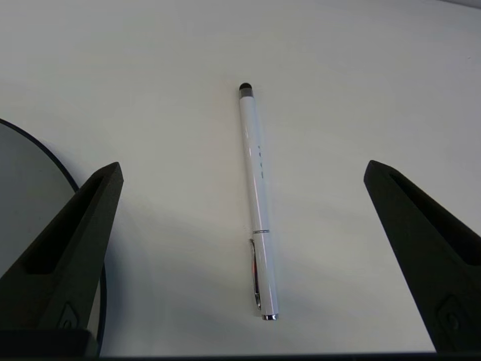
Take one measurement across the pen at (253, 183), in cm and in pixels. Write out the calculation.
True span ≈ 14.7 cm
Edges: (243, 83), (267, 319)
Span in pixels = sqrt((267 - 243)^2 + (319 - 83)^2) = 237 px
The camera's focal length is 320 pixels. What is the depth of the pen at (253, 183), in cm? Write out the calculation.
Distance from the camera = focal length * true span / span in pixels = 320 * 14.7 / 237 = 19.8 cm
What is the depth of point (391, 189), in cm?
10.5
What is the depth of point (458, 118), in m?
0.212
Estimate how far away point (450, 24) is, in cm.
22.7
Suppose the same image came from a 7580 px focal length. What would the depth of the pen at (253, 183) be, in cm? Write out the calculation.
Distance from the camera = focal length * true span / span in pixels = 7580 * 14.7 / 237 = 470.2 cm
